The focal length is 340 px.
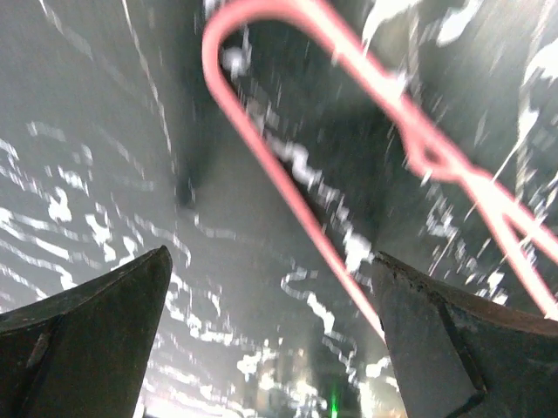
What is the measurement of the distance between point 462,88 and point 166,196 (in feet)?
0.366

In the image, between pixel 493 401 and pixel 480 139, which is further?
pixel 480 139

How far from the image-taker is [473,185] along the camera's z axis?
0.119 meters

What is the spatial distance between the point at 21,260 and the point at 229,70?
0.601 ft

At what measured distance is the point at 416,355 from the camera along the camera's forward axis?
0.100 m

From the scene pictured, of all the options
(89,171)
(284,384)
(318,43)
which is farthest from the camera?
(284,384)

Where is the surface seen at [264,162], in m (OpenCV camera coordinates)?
(-0.003, -0.017, 0.122)

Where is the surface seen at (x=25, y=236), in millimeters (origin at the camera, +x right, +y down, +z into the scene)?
(-130, 13, 178)

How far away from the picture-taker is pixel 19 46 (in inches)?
3.91

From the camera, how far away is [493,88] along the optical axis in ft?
0.304

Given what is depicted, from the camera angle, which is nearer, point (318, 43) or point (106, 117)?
point (318, 43)

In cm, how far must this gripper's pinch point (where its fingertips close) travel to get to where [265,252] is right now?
1.5

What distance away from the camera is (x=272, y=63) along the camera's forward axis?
0.310 feet

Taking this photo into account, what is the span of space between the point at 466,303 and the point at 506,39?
0.216 ft

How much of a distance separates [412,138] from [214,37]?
66 millimetres

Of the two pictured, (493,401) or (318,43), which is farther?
(318,43)

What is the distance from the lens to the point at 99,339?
0.089 metres

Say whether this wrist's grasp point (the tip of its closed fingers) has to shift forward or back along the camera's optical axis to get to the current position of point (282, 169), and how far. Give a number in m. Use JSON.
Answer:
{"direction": "back", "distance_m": 0.026}

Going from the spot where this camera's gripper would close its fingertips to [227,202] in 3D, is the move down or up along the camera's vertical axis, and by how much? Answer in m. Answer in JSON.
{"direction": "up", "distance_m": 0.023}

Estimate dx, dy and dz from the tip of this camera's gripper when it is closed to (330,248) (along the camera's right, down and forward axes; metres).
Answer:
(0.028, -0.002, 0.006)

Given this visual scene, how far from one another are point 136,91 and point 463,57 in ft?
0.307

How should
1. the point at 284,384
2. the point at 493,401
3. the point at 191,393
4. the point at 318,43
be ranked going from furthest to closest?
the point at 191,393 > the point at 284,384 > the point at 318,43 > the point at 493,401

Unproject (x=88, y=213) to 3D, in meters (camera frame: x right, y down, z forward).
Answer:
(-0.085, 0.001, 0.157)

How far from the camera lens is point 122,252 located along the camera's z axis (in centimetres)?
17.8

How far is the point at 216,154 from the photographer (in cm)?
12.2

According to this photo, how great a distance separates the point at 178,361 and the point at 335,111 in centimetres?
28.7

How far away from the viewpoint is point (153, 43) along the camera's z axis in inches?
3.71
